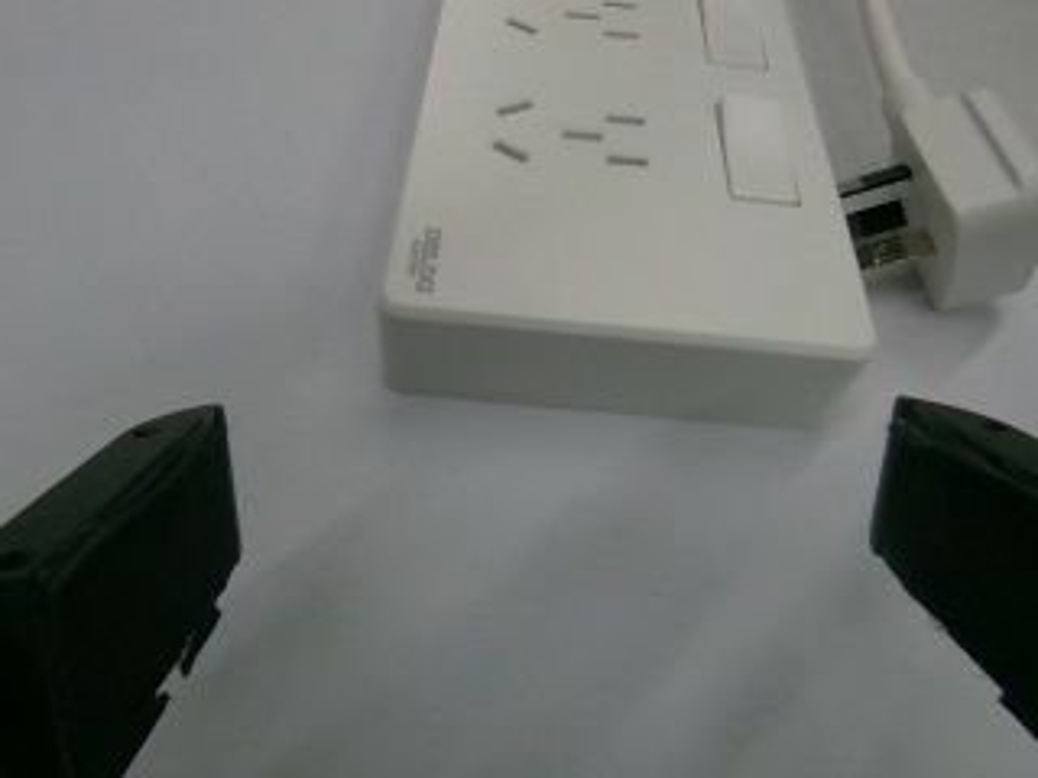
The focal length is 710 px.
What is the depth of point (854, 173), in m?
0.180
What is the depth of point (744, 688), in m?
0.113
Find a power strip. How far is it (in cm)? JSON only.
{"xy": [624, 280], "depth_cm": 12.4}
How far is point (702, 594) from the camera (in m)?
0.121
